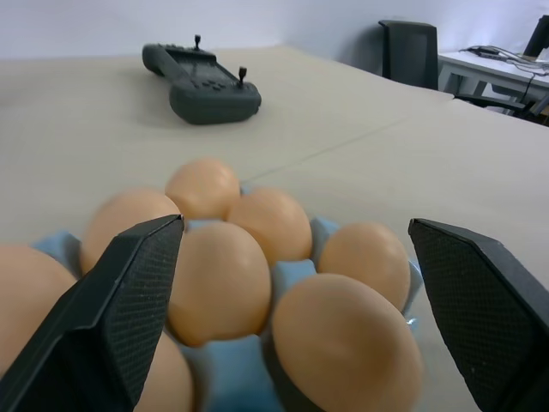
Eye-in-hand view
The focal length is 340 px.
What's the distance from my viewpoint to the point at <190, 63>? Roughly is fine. 43cm
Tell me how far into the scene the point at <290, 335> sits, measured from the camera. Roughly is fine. 10cm
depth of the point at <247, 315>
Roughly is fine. 11cm
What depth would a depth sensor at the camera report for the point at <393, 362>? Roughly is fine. 9cm
